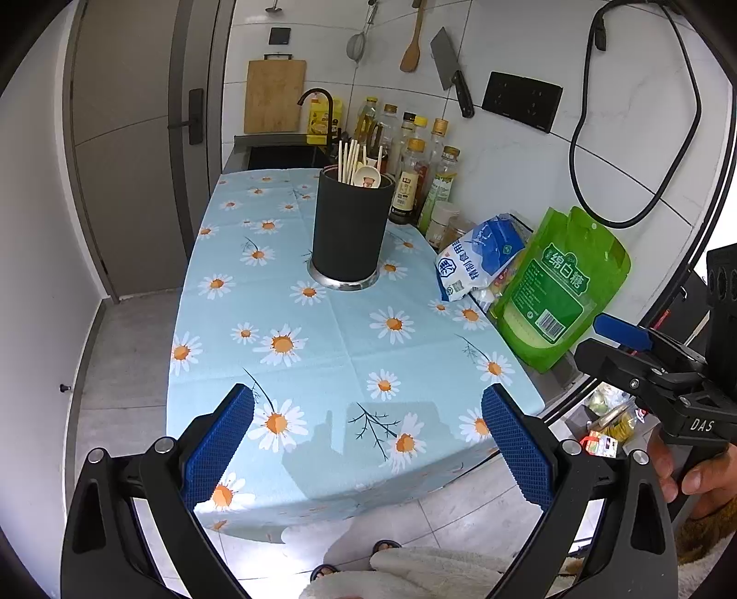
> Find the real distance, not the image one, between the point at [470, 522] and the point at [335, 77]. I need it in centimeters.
Around 204.7 centimeters, point to point.
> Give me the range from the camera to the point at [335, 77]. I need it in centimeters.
Maybe 97.7 centimeters.
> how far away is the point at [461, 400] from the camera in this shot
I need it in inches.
I'd say 12.7 inches.
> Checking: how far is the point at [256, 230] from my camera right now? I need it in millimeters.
520 millimeters from the camera.
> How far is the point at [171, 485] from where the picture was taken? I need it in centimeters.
About 4.8 centimeters from the camera.
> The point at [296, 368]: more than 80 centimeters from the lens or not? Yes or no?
No
